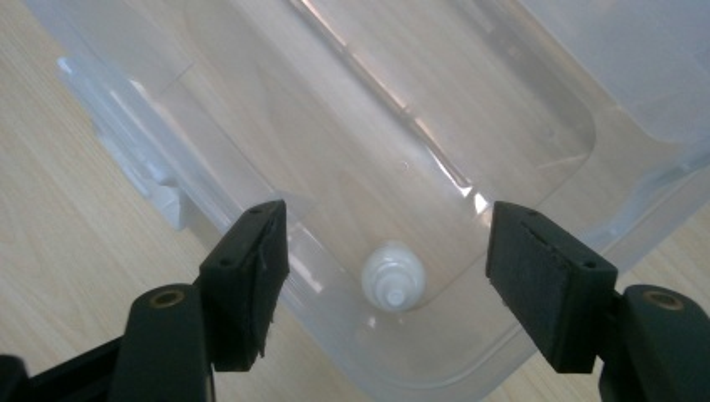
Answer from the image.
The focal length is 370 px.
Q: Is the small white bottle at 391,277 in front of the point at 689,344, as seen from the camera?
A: No
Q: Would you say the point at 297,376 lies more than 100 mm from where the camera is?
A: Yes
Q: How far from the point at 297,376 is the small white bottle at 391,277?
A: Approx. 85 mm
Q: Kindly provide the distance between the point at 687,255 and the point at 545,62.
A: Approx. 145 mm
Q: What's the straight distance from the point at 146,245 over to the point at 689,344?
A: Approx. 256 mm
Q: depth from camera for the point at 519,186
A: Approx. 223 mm
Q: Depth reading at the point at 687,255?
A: Approx. 218 mm
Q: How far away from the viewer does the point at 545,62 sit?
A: Approx. 224 mm
